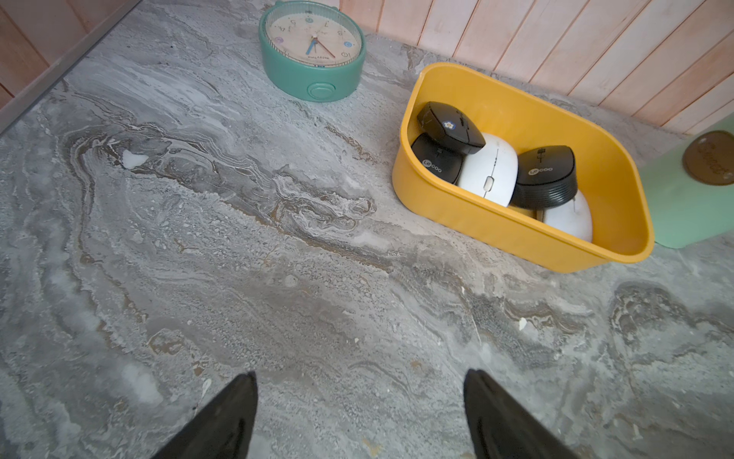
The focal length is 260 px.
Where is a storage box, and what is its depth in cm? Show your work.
Position in the image: (505, 112)
Edges: (499, 248), (558, 107)
Size in the image = sqrt((558 - 499)^2 + (248 - 107)^2) = 153 px
Actual size: about 16.5 cm
Distance from the camera = focal length * actual size / size in the image = 260 * 16.5 / 153 = 28.0 cm
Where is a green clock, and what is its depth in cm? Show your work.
Position in the image: (312, 40)
Edges: (262, 51), (365, 51)
Size in the image = 365 - 262 = 103 px
Actual size: about 11.6 cm
Distance from the camera = focal length * actual size / size in the image = 260 * 11.6 / 103 = 29.3 cm
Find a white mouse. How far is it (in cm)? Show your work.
Position in the image: (487, 176)
Edges: (466, 156), (516, 178)
Size in the image = sqrt((516 - 466)^2 + (178 - 156)^2) = 55 px
Actual size: about 5.6 cm
Distance from the camera = focal length * actual size / size in the image = 260 * 5.6 / 55 = 26.5 cm
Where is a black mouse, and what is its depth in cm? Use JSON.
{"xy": [442, 161], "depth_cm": 25.6}
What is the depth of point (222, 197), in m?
0.231
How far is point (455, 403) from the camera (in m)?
0.198
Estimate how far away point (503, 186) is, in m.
0.262
